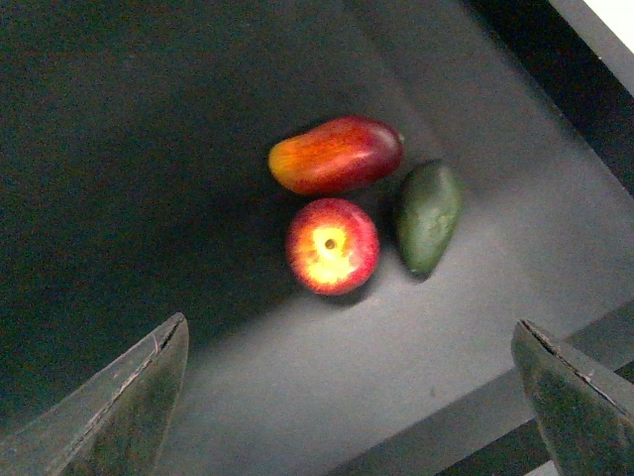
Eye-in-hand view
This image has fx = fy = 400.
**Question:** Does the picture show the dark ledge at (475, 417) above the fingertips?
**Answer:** No

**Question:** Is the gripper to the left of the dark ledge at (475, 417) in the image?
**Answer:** Yes

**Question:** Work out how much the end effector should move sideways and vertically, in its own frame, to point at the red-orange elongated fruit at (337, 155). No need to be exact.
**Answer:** 1 cm right and 3 cm down

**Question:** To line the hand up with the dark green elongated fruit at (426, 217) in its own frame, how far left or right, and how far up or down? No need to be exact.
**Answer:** 8 cm right and 7 cm down

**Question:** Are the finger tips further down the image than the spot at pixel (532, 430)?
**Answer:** No

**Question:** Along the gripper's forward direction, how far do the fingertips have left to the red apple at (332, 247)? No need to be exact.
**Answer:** 18 cm

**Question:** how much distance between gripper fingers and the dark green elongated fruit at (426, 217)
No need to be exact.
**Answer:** 23 cm

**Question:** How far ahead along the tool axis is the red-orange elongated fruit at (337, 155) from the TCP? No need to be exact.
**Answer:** 25 cm

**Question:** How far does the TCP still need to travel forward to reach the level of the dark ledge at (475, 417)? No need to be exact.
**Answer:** 13 cm

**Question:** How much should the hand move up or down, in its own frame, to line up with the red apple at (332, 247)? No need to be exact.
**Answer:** 8 cm down

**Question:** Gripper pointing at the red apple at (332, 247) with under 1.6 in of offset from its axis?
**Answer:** No

